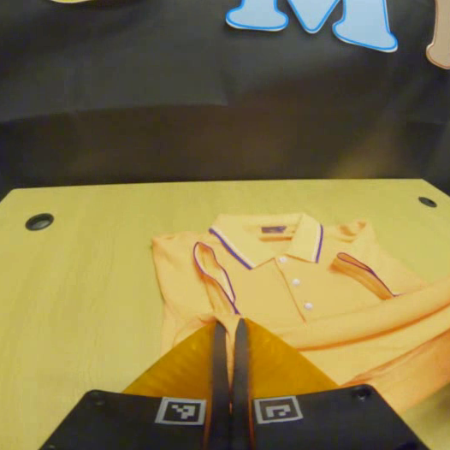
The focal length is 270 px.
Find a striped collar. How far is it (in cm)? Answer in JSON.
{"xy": [238, 229], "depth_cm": 42.4}
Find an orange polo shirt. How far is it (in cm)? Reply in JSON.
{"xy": [299, 275], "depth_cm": 35.0}
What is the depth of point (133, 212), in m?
0.470
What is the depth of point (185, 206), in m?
0.501
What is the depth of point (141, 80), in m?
0.470
